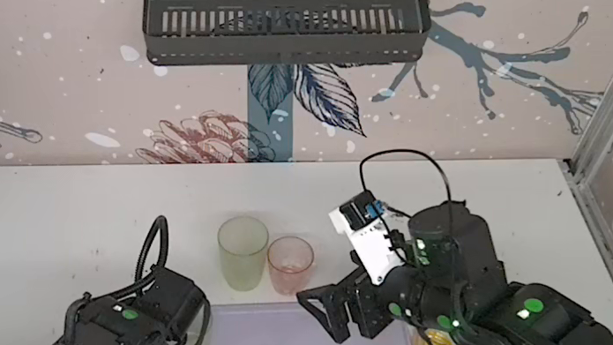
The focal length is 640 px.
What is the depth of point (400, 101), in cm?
116.4
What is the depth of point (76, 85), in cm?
112.4
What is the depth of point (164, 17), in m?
0.952
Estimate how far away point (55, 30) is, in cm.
105.1
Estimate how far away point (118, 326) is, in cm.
61.6
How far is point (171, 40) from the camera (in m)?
0.936
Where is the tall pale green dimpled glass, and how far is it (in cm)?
(242, 241), 98.6 cm
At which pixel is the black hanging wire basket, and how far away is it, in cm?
(191, 18), 95.2 cm
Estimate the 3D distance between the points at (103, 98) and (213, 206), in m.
0.283
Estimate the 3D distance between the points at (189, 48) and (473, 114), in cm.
57.6
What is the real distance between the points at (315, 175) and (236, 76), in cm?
25.5
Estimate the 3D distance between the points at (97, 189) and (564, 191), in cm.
87.7
